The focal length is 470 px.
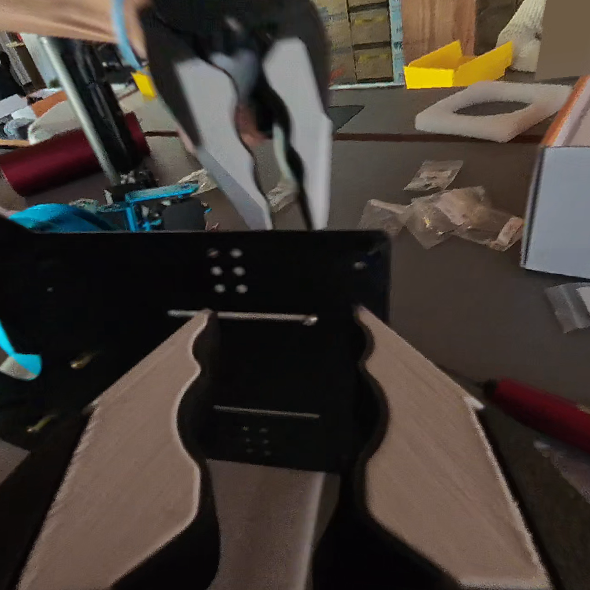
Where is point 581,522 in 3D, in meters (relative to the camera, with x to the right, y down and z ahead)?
(0.043, 0.035, 0.067)

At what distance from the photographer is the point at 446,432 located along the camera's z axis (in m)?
0.09

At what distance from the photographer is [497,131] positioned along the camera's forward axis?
1.672 feet

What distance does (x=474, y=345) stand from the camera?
0.29 meters

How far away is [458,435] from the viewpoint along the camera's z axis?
3.31 inches

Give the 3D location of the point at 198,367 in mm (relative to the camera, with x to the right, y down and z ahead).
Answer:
(-22, 17, 103)

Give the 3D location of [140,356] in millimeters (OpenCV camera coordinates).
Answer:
(-78, 33, 231)

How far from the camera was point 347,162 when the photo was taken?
554mm

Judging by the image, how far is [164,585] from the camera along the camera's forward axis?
6.2cm

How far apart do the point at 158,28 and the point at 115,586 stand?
10.27 inches

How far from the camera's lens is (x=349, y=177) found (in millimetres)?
524

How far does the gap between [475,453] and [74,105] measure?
2.011 ft

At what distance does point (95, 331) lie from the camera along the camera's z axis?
23.0cm

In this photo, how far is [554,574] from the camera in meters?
0.06
